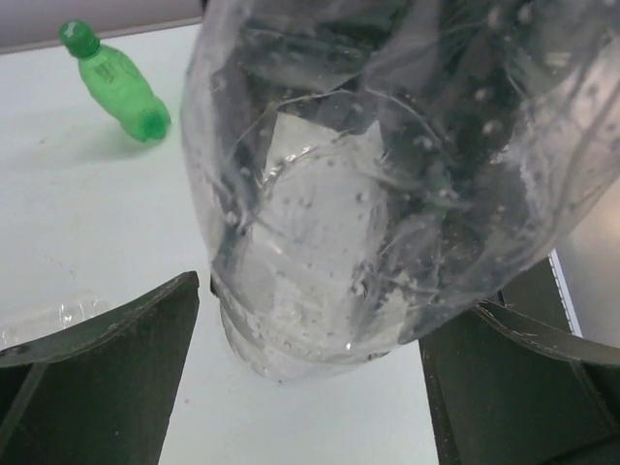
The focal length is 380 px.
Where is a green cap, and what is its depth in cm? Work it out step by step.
Position in the image: (76, 34)
Edges: (67, 48), (90, 29)
Span in the image = √((90 − 67)² + (48 − 29)²) = 30 px
Real span ≈ 2.9 cm
Depth = focal length × real span ÷ span in the image = 380 × 2.9 ÷ 30 = 36.7 cm
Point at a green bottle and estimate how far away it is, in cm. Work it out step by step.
Position in the image: (114, 82)
Edges: (69, 21), (157, 139)
Span in the image = √((157 − 69)² + (139 − 21)²) = 147 px
Real span ≈ 16.1 cm
Depth = focal length × real span ÷ span in the image = 380 × 16.1 ÷ 147 = 41.6 cm
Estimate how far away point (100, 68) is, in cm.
39.7
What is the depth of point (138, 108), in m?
0.455
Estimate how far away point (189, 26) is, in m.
0.568
